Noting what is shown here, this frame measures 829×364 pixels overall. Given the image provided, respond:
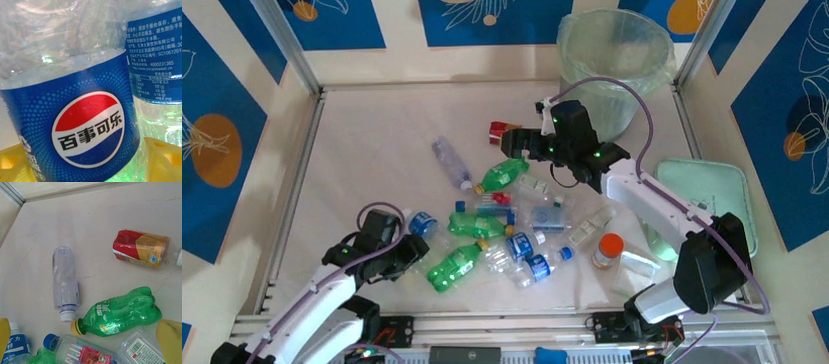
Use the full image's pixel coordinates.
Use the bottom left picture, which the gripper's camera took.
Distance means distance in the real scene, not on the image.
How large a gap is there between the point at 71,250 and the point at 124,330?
23.2cm

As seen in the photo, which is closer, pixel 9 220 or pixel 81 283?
pixel 81 283

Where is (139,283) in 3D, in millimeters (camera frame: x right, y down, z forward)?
(95, 20, 304)

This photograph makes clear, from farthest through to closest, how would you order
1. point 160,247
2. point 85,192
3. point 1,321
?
point 85,192 > point 160,247 > point 1,321

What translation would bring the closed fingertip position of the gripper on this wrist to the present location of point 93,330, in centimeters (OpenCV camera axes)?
(1.0, 6.6, 16.6)

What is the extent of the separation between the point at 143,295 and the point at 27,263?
38.7 centimetres

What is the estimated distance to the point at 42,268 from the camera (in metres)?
0.440

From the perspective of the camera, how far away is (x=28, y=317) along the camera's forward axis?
15.47 inches

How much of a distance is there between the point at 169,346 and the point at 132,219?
336 mm

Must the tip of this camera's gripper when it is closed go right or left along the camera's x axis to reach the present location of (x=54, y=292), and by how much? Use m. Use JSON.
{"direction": "left", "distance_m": 0.077}

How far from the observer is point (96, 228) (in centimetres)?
40.9

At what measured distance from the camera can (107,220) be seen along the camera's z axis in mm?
403

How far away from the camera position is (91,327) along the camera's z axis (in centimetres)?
26.1

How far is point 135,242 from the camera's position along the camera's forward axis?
27.6 cm

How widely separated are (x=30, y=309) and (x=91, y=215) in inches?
12.58

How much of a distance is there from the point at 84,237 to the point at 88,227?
0.109 ft

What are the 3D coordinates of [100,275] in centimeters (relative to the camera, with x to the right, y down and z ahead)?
(2.2, 0.7, 34.7)

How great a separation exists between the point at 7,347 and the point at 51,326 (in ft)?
0.333

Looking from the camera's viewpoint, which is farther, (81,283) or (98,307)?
(81,283)

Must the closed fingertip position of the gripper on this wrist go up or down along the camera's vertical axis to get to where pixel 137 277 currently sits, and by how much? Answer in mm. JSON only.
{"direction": "up", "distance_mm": 24}

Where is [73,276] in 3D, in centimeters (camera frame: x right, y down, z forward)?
(-4.1, 0.7, 34.5)

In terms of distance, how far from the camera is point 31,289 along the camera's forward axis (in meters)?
0.428

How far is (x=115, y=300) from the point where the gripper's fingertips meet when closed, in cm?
16.7

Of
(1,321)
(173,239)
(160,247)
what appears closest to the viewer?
(1,321)

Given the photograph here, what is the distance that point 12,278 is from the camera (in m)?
0.488

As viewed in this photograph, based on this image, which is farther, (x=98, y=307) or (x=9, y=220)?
(x=9, y=220)

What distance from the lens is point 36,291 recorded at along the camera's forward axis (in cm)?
41.8
